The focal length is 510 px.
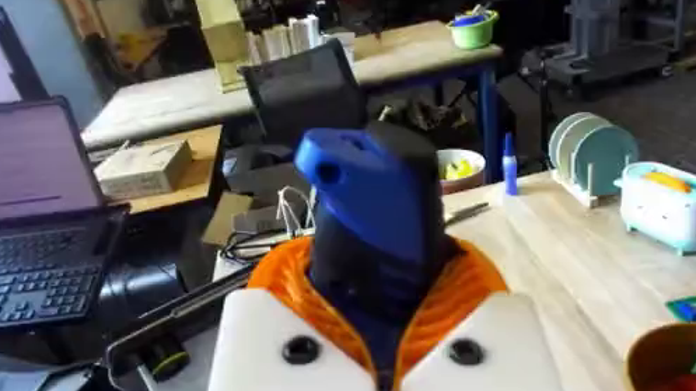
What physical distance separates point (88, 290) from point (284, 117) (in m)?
1.22

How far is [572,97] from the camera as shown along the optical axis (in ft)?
11.73

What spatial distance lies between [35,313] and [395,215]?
2.958 feet

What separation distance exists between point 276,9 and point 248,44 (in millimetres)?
1923

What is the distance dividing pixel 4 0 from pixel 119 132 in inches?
44.44

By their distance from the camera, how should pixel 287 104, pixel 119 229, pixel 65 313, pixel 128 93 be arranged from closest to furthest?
pixel 65 313, pixel 119 229, pixel 287 104, pixel 128 93

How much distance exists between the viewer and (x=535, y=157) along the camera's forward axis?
2.79 metres

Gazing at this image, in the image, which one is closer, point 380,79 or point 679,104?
point 380,79

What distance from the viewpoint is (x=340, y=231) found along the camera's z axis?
144 mm

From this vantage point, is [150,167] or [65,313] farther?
[150,167]

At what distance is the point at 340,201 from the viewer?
142 mm

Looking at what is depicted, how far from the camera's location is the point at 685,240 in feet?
2.20

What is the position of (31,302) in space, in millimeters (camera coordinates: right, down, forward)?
(-529, 179, 884)

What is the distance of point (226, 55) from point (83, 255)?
162.9cm

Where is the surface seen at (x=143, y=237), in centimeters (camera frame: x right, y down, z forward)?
(-51.9, 10.8, 133.4)

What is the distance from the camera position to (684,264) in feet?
2.17

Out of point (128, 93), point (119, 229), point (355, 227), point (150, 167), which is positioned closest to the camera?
point (355, 227)

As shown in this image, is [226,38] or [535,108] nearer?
[226,38]

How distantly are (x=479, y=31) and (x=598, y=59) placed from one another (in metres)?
1.97

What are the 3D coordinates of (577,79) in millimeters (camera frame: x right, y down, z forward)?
(1635, -828, 3569)

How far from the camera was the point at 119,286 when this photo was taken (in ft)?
4.44

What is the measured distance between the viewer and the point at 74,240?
1.04 m

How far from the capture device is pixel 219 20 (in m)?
2.38
